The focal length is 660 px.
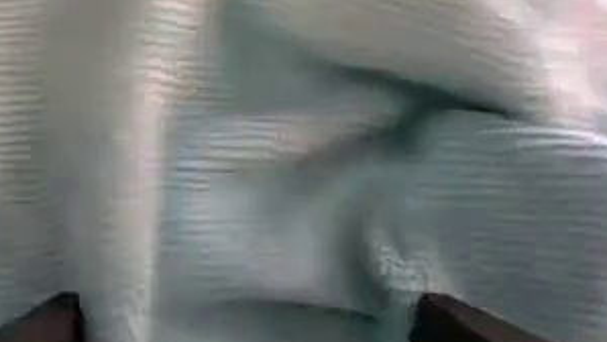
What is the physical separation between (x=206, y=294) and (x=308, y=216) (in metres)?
0.025

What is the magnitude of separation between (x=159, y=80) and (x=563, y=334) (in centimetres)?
8.7

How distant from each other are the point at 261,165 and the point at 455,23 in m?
0.046

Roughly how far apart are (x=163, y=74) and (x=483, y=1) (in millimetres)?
64

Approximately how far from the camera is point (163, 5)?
119mm

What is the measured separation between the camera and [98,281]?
0.106 meters

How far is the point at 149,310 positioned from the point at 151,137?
0.030m

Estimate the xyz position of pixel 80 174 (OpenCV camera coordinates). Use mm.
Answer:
(-38, 0, 111)

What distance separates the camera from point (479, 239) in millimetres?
133

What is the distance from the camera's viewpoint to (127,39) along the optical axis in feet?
0.382

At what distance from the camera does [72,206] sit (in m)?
0.110

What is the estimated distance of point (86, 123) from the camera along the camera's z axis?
113mm

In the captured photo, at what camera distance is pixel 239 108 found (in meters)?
0.127

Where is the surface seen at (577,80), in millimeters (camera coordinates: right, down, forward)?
(57, -19, 153)

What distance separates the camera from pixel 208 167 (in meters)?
0.121

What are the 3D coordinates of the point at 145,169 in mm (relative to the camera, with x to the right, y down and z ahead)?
(-27, 0, 111)

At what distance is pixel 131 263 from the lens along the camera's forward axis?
0.107 m
